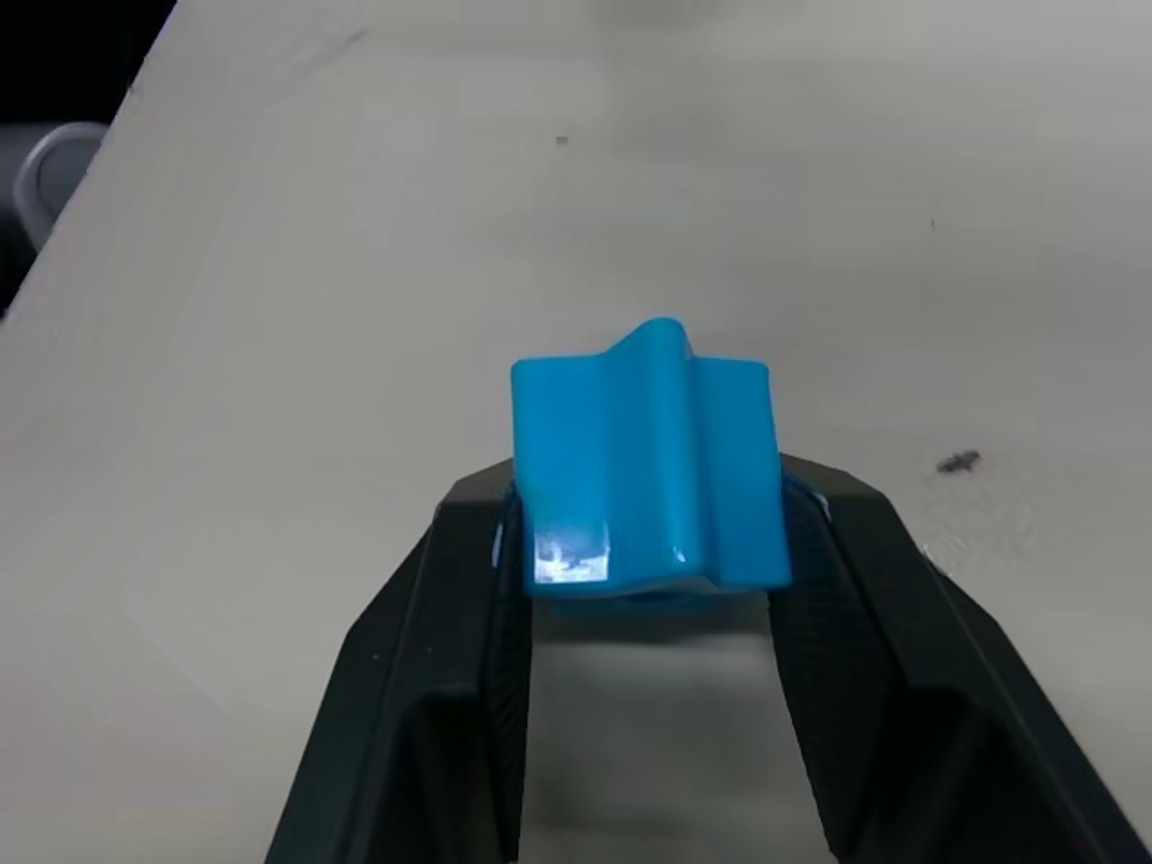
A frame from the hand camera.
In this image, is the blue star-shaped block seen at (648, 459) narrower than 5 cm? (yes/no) yes
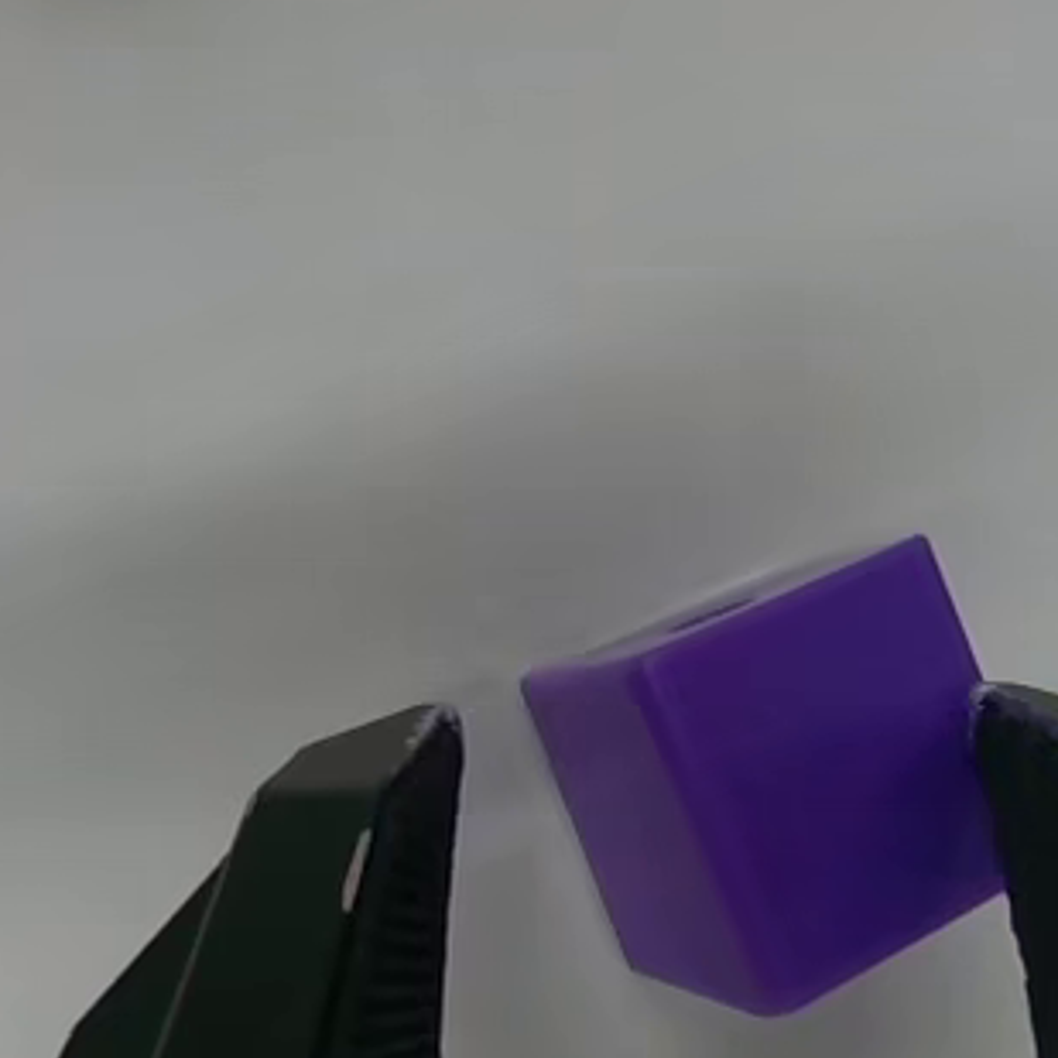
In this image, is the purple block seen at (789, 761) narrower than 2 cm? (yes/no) no
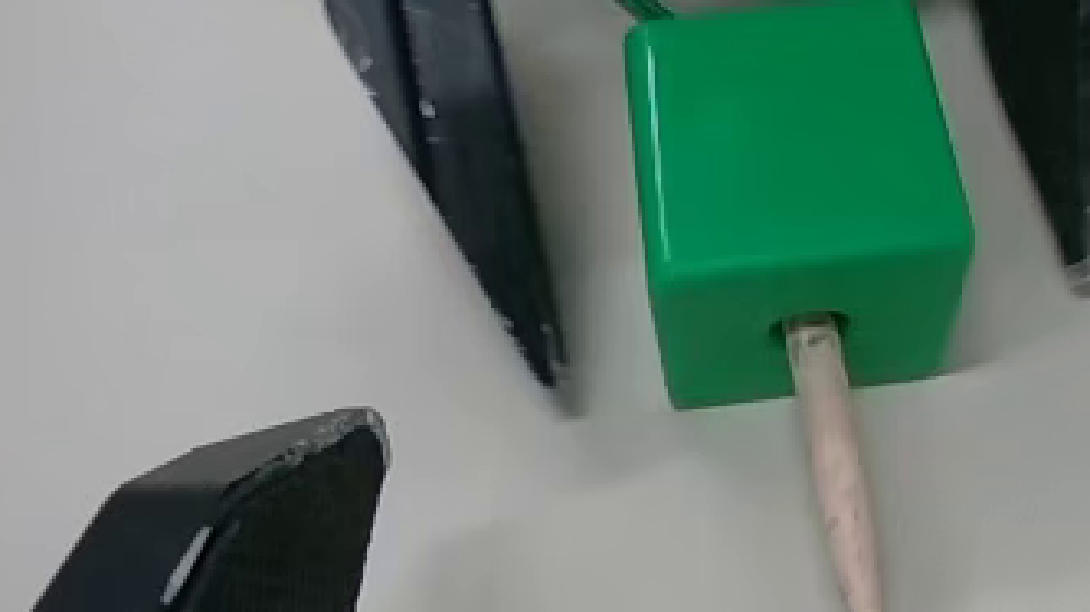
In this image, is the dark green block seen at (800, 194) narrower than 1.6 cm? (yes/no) no
